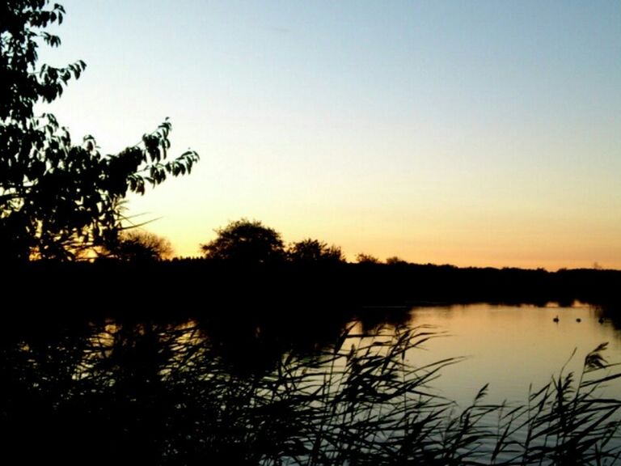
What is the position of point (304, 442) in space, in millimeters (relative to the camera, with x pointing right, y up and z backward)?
(-70, -2375, -7302)

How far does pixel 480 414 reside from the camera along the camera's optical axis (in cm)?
819

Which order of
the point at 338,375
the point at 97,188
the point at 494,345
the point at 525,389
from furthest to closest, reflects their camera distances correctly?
the point at 494,345 → the point at 525,389 → the point at 338,375 → the point at 97,188

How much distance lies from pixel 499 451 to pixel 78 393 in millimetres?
4524

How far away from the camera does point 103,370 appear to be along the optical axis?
7.41 metres

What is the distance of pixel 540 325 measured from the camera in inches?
3036

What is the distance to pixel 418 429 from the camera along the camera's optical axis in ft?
21.7

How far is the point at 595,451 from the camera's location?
7172mm

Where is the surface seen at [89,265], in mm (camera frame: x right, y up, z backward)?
(-2644, -392, -7634)

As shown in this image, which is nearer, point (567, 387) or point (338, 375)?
point (567, 387)

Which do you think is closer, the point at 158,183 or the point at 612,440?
the point at 158,183

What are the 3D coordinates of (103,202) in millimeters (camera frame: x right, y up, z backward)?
(-2698, 394, -8313)

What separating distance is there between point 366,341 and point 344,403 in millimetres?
30255

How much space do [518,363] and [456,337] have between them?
17257 mm

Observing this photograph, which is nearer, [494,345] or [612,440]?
[612,440]

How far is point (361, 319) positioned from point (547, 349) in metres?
48.0

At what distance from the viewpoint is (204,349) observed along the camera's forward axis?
828 cm

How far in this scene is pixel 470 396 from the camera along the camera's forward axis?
99.5 ft

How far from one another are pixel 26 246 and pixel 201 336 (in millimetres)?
2613

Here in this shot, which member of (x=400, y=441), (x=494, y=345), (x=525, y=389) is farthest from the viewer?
(x=494, y=345)

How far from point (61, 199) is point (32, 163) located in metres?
1.16

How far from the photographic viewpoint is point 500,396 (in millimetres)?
30976

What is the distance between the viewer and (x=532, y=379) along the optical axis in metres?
36.1
